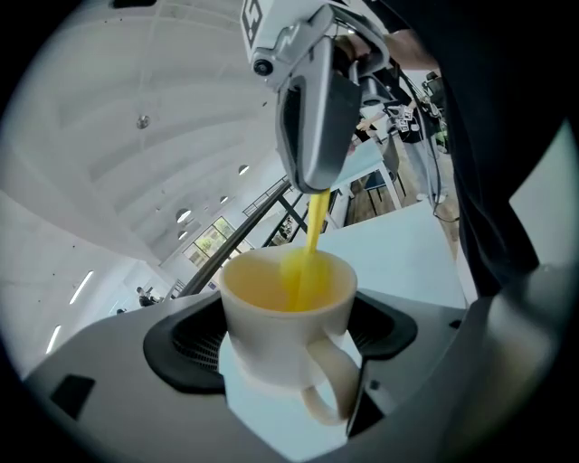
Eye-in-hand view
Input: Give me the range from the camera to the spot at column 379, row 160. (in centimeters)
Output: 87.0 centimeters
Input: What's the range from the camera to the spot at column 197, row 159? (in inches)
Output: 155.3 inches
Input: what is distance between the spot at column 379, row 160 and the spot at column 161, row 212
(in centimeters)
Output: 633.7 centimeters
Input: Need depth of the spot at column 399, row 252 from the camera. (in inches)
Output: 12.1 inches
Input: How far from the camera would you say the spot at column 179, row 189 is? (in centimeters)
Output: 422.6 centimeters
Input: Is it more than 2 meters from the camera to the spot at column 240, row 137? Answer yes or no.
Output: Yes
